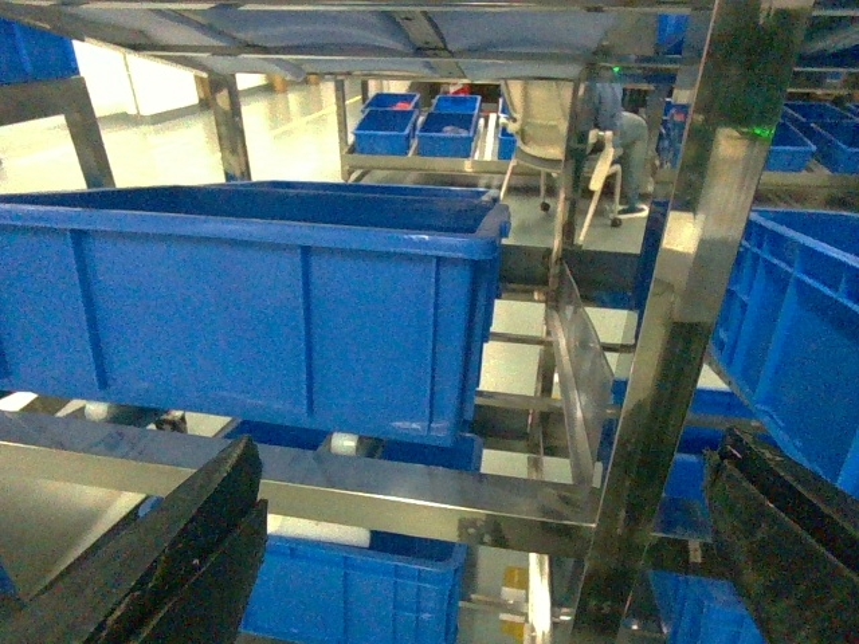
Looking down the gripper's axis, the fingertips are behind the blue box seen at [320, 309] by 293 mm.
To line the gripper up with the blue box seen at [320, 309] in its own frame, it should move 100 mm to the left and 124 mm down.
